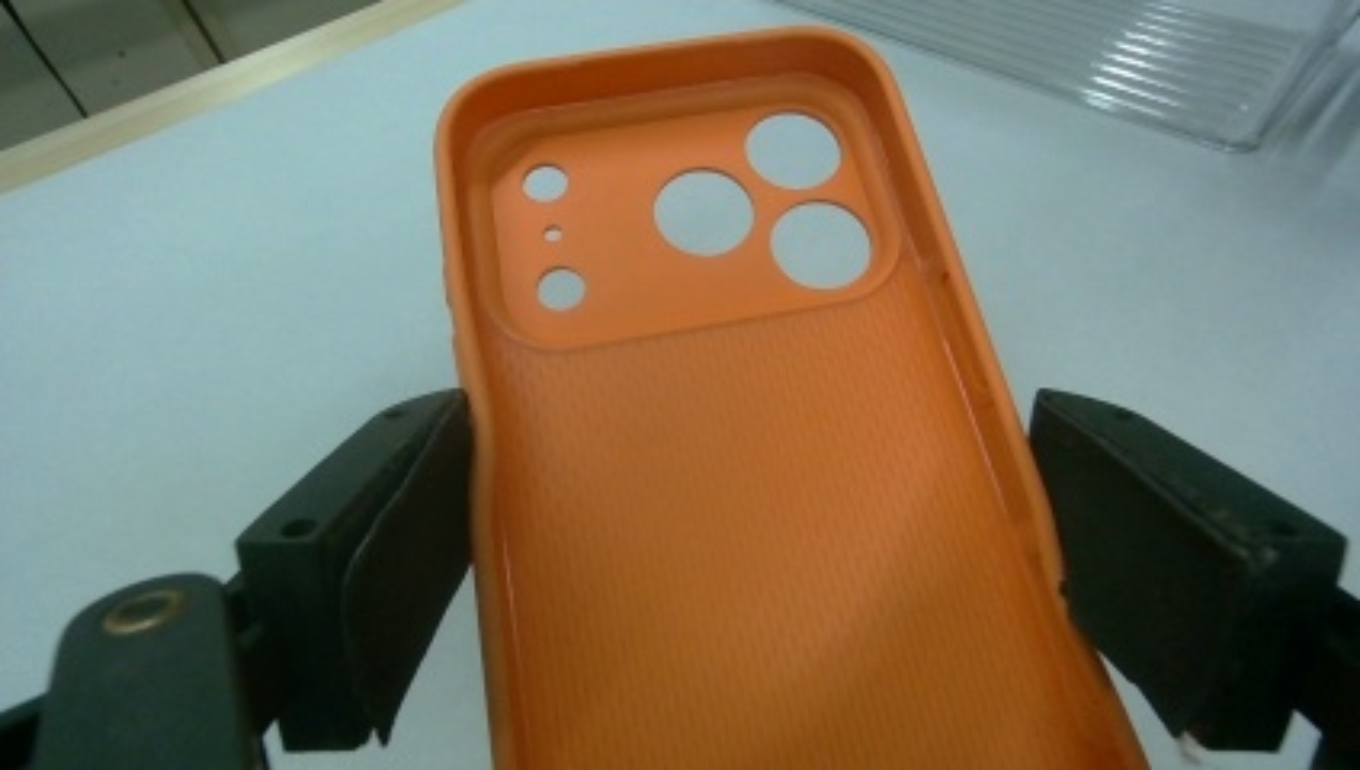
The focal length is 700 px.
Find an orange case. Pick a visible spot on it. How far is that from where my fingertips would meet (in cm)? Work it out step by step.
Where the fingertips would meet: pixel (740, 431), depth ≈ 11.4 cm
Orange case: pixel (761, 527), depth ≈ 9.1 cm
Ahead = object depth - fingertip depth = 9.1 - 11.4 = -2.3 cm
Right of the fingertips ≈ 0.1 cm
Down from the fingertips ≈ 1.1 cm
Distance = sqrt(ahead^2 + right^2 + down^2) = sqrt((-2.3)^2 + 0.1^2 + 1.1^2) = 2.6 cm
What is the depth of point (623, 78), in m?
0.107
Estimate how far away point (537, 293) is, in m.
0.102
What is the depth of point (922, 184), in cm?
10.1
